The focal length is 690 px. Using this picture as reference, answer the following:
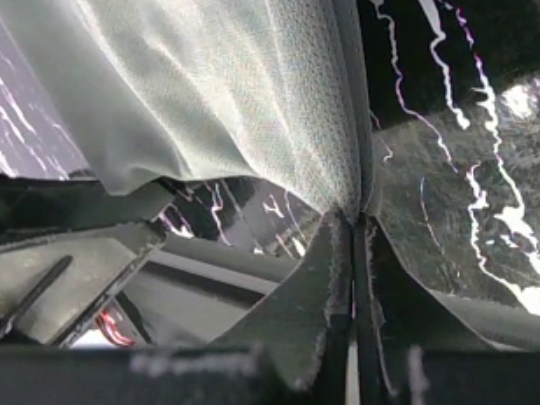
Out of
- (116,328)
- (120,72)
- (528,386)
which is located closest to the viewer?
(528,386)

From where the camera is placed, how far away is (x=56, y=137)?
1.385ft

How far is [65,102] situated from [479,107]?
0.207 m

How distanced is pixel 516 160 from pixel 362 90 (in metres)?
0.043

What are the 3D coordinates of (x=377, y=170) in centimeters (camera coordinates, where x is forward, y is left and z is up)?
(20.4, -3.3, 1.0)

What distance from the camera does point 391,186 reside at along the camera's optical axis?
0.205 meters

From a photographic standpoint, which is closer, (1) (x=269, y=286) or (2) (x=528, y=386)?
(2) (x=528, y=386)

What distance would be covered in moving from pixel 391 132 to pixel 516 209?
0.040 m

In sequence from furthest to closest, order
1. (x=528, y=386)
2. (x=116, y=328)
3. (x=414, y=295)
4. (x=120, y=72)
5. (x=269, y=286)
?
1. (x=116, y=328)
2. (x=269, y=286)
3. (x=120, y=72)
4. (x=414, y=295)
5. (x=528, y=386)

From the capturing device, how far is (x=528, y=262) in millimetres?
180

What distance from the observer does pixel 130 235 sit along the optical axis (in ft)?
0.961

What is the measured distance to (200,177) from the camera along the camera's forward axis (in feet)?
0.925

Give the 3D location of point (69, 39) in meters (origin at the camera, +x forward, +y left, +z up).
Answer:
(0.296, 0.084, 0.069)

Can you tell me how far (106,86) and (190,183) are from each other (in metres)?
0.055

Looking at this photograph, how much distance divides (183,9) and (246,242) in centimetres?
12.4

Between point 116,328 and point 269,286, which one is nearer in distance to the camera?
point 269,286

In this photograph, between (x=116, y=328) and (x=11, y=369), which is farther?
(x=116, y=328)

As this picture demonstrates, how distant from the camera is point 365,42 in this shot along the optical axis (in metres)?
0.173

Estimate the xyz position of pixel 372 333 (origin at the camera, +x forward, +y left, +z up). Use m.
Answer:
(0.084, -0.013, -0.016)

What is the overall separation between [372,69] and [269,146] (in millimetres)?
53

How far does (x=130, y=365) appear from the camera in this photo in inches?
1.42

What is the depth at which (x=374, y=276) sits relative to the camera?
105 millimetres

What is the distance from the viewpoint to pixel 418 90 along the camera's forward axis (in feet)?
0.559
